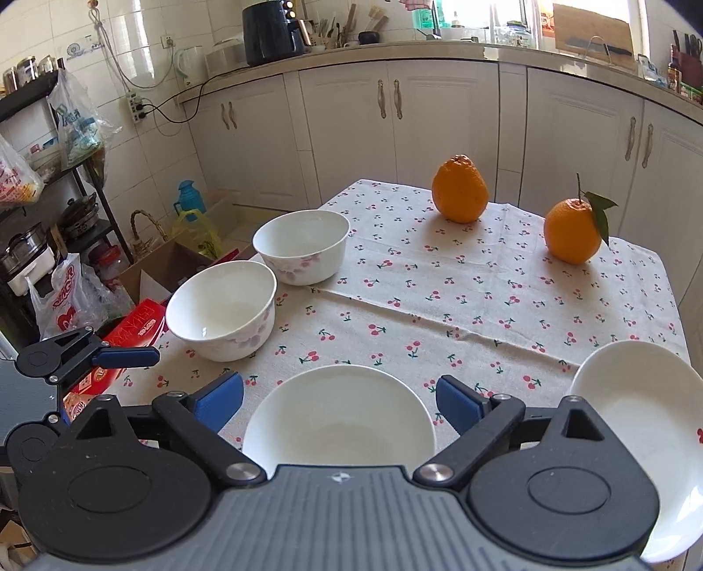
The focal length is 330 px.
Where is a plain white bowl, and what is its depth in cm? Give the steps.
Location: (301, 244)
Endpoints: (254, 247), (345, 247)
Size in the image = 345 − 254 = 91 px
True size ≈ 10.0 cm
Distance from the camera = focal length × true size ÷ size in the image = 330 × 10.0 ÷ 91 = 36.3 cm
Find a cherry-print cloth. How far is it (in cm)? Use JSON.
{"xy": [428, 296], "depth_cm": 33.2}
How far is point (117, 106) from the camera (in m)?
1.133
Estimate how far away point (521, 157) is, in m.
0.843
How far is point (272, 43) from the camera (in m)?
1.018
